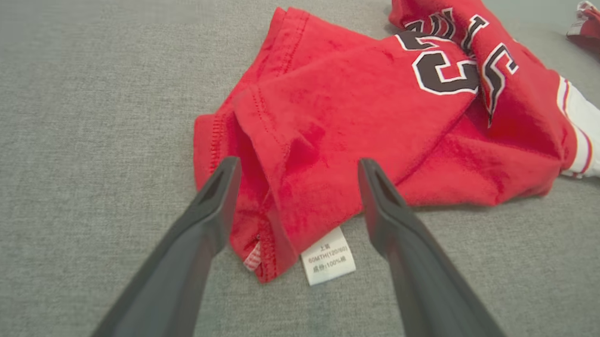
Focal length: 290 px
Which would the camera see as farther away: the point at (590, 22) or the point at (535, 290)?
the point at (590, 22)
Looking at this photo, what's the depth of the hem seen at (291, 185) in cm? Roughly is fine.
approx. 15 centimeters
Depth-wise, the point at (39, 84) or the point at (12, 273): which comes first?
the point at (12, 273)
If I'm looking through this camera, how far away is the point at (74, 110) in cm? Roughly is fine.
approx. 17 centimeters
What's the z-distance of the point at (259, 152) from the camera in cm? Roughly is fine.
approx. 14 centimeters
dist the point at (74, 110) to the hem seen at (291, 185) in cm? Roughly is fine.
approx. 14 centimeters
